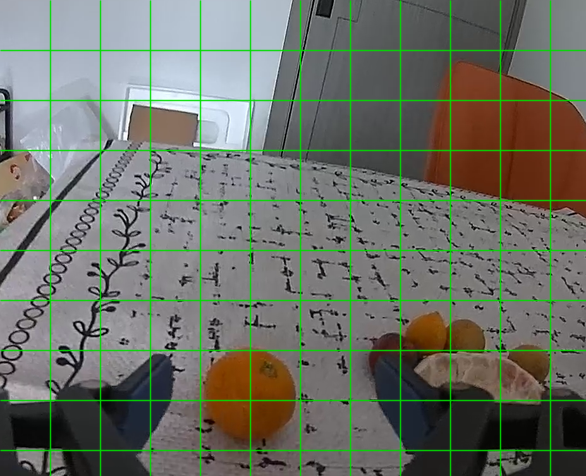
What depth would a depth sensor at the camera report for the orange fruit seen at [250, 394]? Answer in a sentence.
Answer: The camera is 17.5 cm from the orange fruit seen at [250, 394].
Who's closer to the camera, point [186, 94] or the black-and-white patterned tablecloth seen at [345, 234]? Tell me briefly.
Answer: Looks like the black-and-white patterned tablecloth seen at [345, 234].
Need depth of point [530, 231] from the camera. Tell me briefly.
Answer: About 47.8 cm.
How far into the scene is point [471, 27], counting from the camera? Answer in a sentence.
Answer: The depth is 159.5 cm.
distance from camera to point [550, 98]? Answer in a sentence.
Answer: Point [550, 98] sits about 84.6 cm away.
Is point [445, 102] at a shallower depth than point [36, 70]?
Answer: yes
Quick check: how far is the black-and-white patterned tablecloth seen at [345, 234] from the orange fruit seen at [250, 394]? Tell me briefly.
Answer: Looks like 21.7 cm.
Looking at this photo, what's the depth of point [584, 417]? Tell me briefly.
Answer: Looks like 7.6 cm.
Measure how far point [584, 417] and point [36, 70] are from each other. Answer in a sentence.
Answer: I get 185.9 cm.
